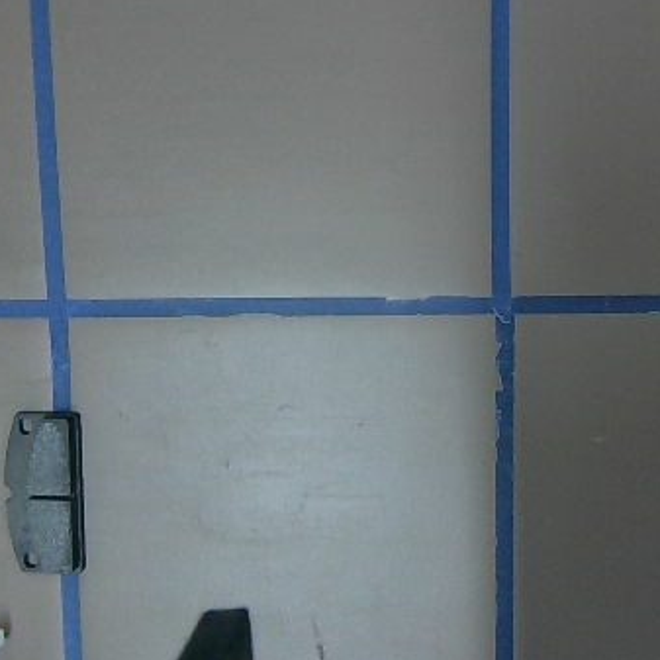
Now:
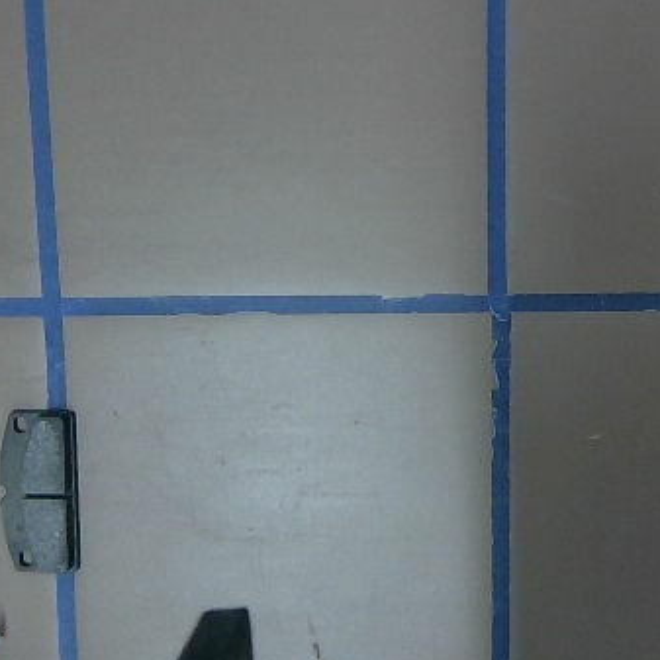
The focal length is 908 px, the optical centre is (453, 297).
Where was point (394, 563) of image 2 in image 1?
[398, 564]
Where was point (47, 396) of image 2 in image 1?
[52, 398]
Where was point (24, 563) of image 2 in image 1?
[29, 564]
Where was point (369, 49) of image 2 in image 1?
[373, 52]
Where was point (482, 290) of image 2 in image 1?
[486, 292]
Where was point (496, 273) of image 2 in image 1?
[500, 275]
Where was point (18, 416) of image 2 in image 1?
[23, 417]
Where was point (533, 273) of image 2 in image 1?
[537, 275]
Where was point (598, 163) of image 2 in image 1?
[601, 165]
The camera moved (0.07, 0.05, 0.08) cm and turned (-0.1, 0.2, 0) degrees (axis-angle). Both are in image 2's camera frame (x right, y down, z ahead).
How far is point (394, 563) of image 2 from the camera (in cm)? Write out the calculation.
Match in image 1: (398, 564)
Lens distortion: small
With the camera's turn undone = (398, 564) rotated by (0.1, -0.2, 0) degrees = (395, 562)
Shift in x = 395 - 394 = 1 px, too small to triangulate
Depth ~ 50.1 cm
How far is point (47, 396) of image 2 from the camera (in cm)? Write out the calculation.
Match in image 1: (52, 398)
Lens distortion: small
With the camera's turn undone = (52, 398) rotated by (0.1, -0.2, 0) degrees = (48, 397)
Shift in x = 48 - 47 = 1 px, too small to triangulate
Depth ~ 49.1 cm
